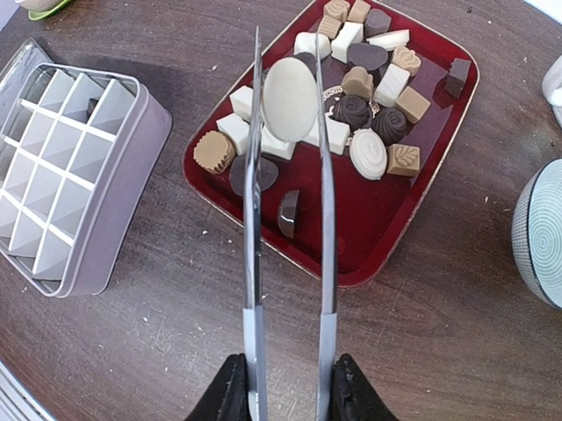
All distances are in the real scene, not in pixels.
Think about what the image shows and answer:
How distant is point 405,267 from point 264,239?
0.345ft

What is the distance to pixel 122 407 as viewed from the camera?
202 mm

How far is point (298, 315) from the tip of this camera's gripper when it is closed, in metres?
0.117

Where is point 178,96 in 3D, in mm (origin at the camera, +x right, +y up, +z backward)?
(-98, 103, -250)

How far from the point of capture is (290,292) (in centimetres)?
21.0

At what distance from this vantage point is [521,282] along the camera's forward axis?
0.630 ft

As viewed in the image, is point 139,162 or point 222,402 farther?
point 139,162

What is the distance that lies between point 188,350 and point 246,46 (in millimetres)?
273

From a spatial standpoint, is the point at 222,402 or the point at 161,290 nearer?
the point at 222,402

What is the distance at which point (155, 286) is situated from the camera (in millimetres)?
220

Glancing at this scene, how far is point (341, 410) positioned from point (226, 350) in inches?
6.33

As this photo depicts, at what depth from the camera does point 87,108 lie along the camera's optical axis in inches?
8.94

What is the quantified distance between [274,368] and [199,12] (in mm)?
353

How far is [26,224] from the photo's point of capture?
197mm

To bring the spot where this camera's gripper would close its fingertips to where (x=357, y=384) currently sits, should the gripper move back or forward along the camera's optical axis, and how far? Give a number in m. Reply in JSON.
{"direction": "back", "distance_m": 0.023}

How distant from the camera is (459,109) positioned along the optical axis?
211 mm

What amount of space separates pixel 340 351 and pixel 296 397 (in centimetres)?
5.1

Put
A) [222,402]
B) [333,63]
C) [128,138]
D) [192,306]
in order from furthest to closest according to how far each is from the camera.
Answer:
[333,63] > [192,306] > [128,138] > [222,402]

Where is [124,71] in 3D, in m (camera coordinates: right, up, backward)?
(-0.173, 0.146, -0.264)

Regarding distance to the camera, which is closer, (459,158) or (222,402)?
(222,402)

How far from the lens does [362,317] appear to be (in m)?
0.202

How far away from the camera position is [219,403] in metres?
0.063

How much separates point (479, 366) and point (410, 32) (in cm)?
30.2

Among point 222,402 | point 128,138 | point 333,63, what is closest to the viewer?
point 222,402

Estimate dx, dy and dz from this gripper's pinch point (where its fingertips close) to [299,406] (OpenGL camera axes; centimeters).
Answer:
(0.9, -9.8, -10.1)

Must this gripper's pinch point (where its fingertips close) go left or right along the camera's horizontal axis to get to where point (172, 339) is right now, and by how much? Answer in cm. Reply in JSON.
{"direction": "left", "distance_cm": 9.2}

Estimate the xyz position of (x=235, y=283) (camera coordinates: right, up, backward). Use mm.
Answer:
(-37, -56, -215)
